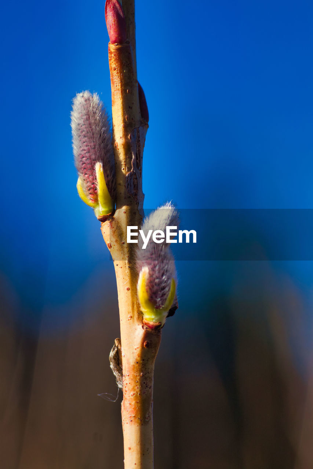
**What's the real length of the yellow-green sprout at (93,154), longest dimension?
A) 2.4 cm B) 0.8 cm C) 1.4 cm**
A)

**What's the yellow-green sprout at (93,154)'s width? [centimetres]**
0.7 cm.

**Report the depth value at the dark red bud tip at (142,103).
A) 6.2 cm B) 9.7 cm**
B)

